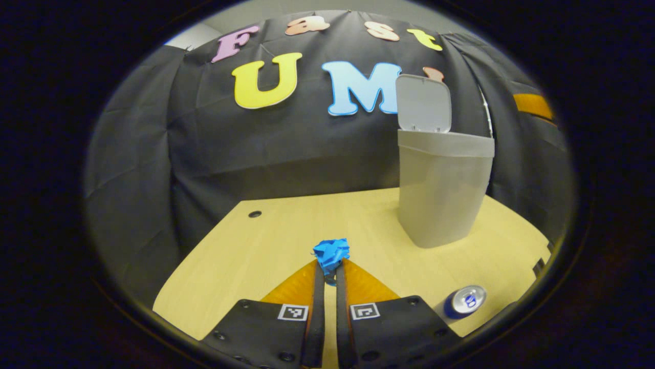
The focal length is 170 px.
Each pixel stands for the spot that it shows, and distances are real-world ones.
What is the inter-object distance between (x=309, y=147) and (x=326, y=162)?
4.09 inches

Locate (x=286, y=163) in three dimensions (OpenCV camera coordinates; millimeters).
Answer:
(-181, -134, 711)

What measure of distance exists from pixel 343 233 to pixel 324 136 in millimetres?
462

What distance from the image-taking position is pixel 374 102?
2.010ft

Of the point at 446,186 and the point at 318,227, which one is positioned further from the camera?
the point at 318,227

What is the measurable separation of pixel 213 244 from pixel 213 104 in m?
0.732

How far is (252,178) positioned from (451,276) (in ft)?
2.774

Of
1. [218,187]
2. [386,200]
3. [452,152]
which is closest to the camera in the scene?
[452,152]

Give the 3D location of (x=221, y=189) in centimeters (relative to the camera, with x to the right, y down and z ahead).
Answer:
(-56.0, -0.1, 74.8)

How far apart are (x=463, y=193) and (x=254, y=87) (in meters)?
0.874

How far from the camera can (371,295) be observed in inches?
2.99

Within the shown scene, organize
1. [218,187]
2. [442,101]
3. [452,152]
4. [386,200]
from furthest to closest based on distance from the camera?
[218,187] → [386,200] → [442,101] → [452,152]

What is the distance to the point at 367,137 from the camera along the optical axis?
67.3 centimetres

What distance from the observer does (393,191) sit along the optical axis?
2.199 feet

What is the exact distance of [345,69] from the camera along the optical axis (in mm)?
545

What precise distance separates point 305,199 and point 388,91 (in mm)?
677

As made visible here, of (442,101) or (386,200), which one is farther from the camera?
(386,200)

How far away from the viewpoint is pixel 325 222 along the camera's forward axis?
1.656 feet

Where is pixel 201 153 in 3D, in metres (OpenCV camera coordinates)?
(-0.659, -0.216, 0.664)

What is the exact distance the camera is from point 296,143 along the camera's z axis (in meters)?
0.678

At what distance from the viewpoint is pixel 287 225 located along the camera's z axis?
50.6 cm

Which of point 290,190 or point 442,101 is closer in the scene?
point 442,101

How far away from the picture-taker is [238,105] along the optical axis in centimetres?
59.1
